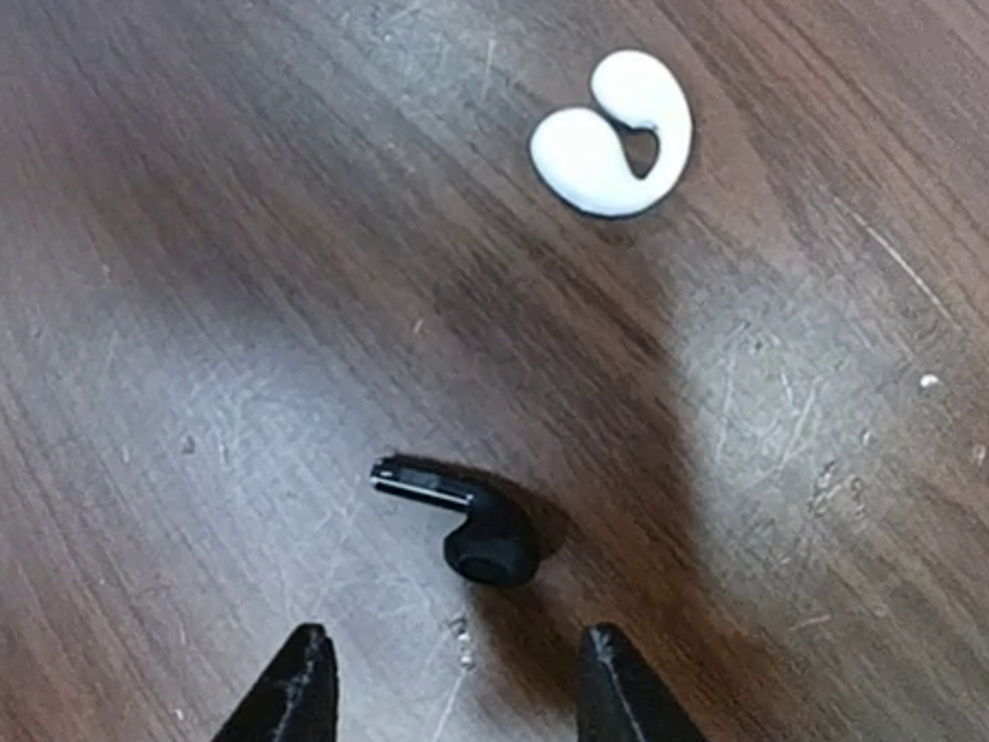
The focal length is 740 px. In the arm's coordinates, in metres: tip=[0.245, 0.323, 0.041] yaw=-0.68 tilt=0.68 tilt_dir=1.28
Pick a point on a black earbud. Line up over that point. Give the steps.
Black earbud: at (493, 550)
Going straight down, the gripper lands at: (502, 617)
Error right in the image ≈ 0.001 m
Error up in the image ≈ 0.013 m
Image right, in the arm's axes = (cos(yaw), sin(yaw)) = (cos(-0.68), sin(-0.68)) = (0.778, -0.629)
Image up, in the arm's axes = (-sin(yaw), cos(yaw)) = (0.629, 0.778)
Move = error right · image right + error up · image up = 0.001 · (0.778, -0.629) + 0.013 · (0.629, 0.778) = (0.009, 0.009) m
Target = tip + move = (0.245, 0.323) + (0.009, 0.009) = (0.254, 0.332) m
Length of the move = √(0.009² + 0.009²) = 0.013 m
Already lined up (within 0.02 m)? 0.013 < 0.02, so yes
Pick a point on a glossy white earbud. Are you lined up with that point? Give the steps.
Glossy white earbud: at (576, 149)
Going straight down, the gripper lands at: (502, 617)
Error right in the image ≈ 0.017 m
Error up in the image ≈ 0.076 m
Image right, in the arm's axes = (cos(yaw), sin(yaw)) = (cos(-0.68), sin(-0.68)) = (0.778, -0.629)
Image up, in the arm's axes = (-sin(yaw), cos(yaw)) = (0.629, 0.778)
Move = error right · image right + error up · image up = 0.017 · (0.778, -0.629) + 0.076 · (0.629, 0.778) = (0.061, 0.048) m
Target = tip + move = (0.245, 0.323) + (0.061, 0.048) = (0.306, 0.371) m
Length of the move = √(0.061² + 0.048²) = 0.078 m
Lined up (within 0.02 m)? 0.078 ≥ 0.02, so no
